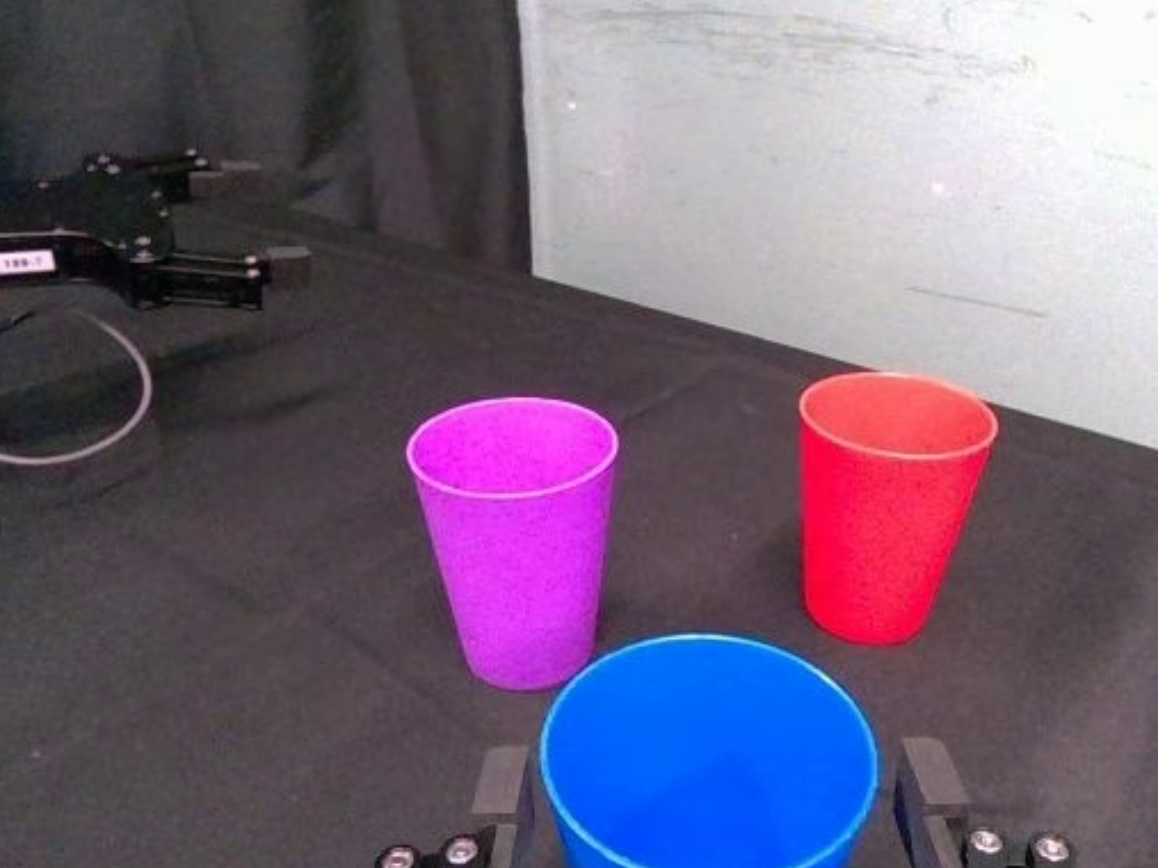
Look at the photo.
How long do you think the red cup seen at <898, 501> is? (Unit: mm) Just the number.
96
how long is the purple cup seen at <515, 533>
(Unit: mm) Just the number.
96
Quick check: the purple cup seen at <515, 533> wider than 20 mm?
Yes
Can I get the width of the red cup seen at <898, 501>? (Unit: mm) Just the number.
55
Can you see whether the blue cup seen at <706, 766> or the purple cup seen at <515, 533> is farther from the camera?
purple cup
